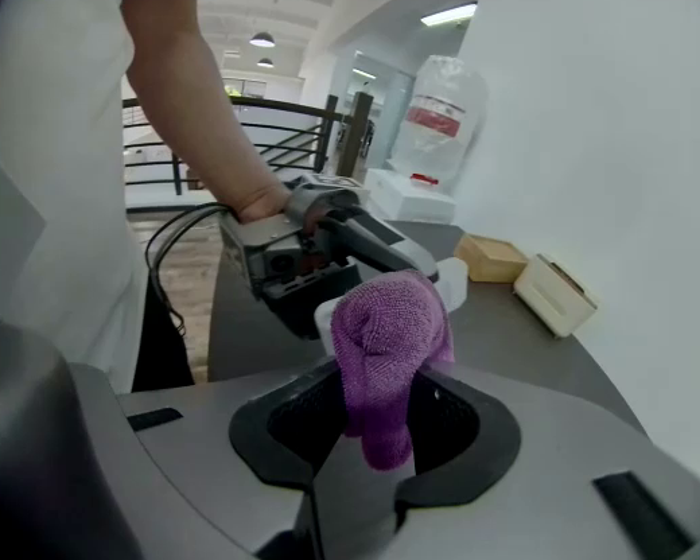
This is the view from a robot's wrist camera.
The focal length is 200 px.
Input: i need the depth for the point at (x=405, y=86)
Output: Around 263.6 centimeters.
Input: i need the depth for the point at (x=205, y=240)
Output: Around 145.3 centimeters.
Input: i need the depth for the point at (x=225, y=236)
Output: Around 16.3 centimeters.
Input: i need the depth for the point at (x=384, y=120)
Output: Around 311.7 centimeters.
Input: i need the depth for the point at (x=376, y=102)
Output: Around 309.0 centimeters.
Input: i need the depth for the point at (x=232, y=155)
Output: Around 16.2 centimeters.
